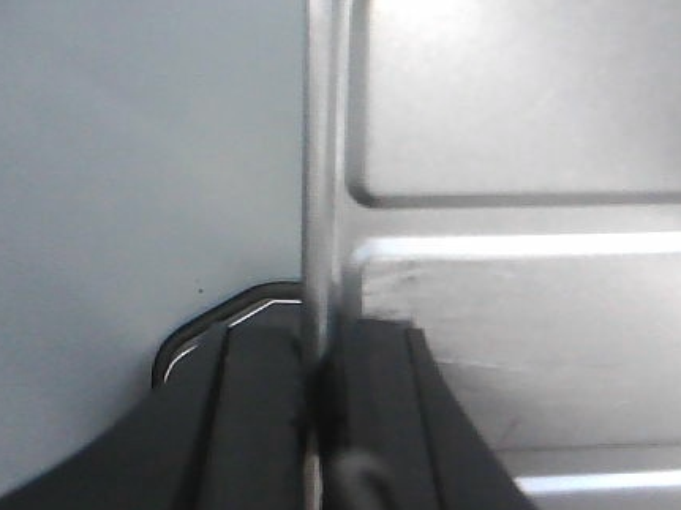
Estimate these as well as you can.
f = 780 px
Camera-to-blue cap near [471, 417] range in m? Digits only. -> no blue cap in this image
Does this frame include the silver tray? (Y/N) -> Y
